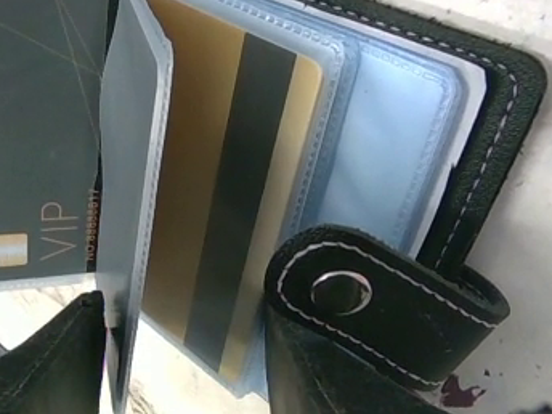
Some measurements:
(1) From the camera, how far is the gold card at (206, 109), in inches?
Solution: Approx. 5 inches
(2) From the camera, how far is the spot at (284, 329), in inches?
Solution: Approx. 5 inches
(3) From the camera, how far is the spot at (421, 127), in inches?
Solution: Approx. 5 inches
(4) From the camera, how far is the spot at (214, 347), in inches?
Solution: Approx. 6 inches
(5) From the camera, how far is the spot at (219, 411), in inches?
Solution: Approx. 7 inches
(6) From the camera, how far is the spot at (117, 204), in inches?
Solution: Approx. 5 inches
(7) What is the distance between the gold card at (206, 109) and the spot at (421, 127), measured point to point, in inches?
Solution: Approx. 2 inches
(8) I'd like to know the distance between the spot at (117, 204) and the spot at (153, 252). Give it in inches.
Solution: Approx. 1 inch
